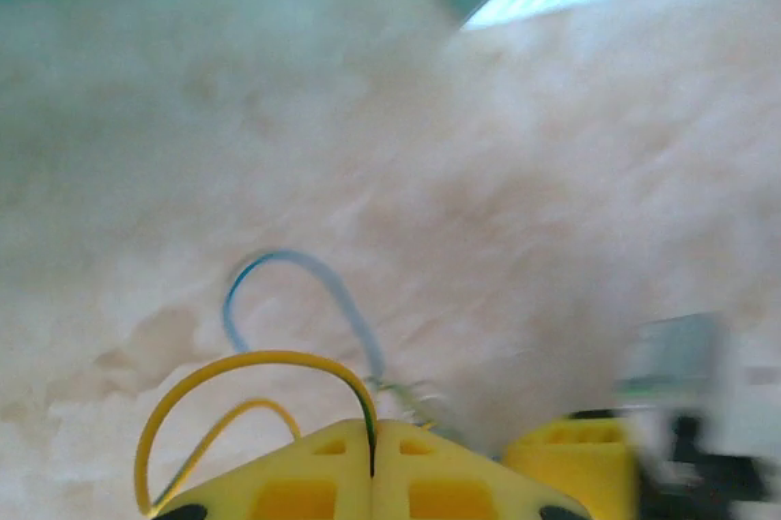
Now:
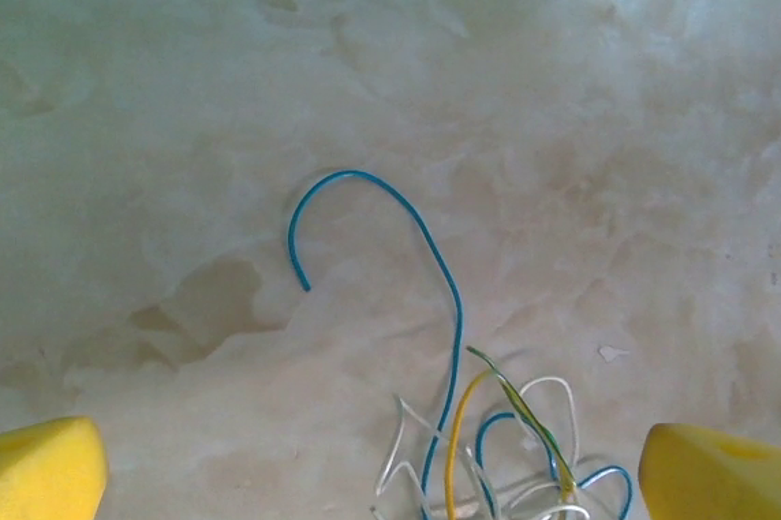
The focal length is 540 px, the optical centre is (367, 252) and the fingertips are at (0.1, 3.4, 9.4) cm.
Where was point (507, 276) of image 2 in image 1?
[410, 297]
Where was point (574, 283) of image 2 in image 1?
[473, 296]
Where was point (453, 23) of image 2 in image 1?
[354, 85]
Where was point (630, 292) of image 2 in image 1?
[525, 298]
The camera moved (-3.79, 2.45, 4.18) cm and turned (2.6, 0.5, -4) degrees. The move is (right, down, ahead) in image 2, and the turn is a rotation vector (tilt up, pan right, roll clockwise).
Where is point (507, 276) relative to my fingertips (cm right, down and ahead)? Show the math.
Match in image 1: (410, 297)
Lens distortion: small
Corrected for the turn = (410, 297) rotated by (-2.6, -0.5, 4) degrees = (401, 324)
Parallax in x = 401 - 507 = -106 px
Pixels from centre = 401 - 367 = 34 px
Depth = (focal length * move right - pixels from centre * move ahead) / parallax = (540 * (-3.79) - 34 * 4.18) / (-106) = (-2046.6 - 142.12) / (-106) = -2188.72 / (-106) = 20.6 cm
Right of the camera = (x - centre x) * depth / focal length = (507 - 367) * 20.6 / 540 = 5.3 cm
Down from the camera = (y - centre y) * depth / focal length = (276 - 252) * 20.6 / 540 = 0.9 cm
Offset = (right, down, depth) - fingertips = (5.3, 0.9, 20.6) - (0.1, 3.4, 9.4) = (5.2, -2.5, 11.2) cm
Between the fingers? no
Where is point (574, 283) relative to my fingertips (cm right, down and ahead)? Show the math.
Match in image 1: (473, 296)
Lens distortion: small
Corrected for the turn = (473, 296) rotated by (-2.6, -0.5, 4) degrees = (464, 328)
Parallax in x = 464 - 574 = -110 px
Pixels from centre = 464 - 367 = 97 px
Depth = (focal length * move right - pixels from centre * move ahead) / parallax = (540 * (-3.79) - 97 * 4.18) / (-110) = (-2046.6 - 405.46) / (-110) = -2452.06 / (-110) = 22.3 cm
Right of the camera = (x - centre x) * depth / focal length = (574 - 367) * 22.3 / 540 = 8.5 cm
Down from the camera = (y - centre y) * depth / focal length = (283 - 252) * 22.3 / 540 = 1.3 cm
Offset = (right, down, depth) - fingertips = (8.5, 1.3, 22.3) - (0.1, 3.4, 9.4) = (8.4, -2.1, 12.9) cm
Between the fingers? no
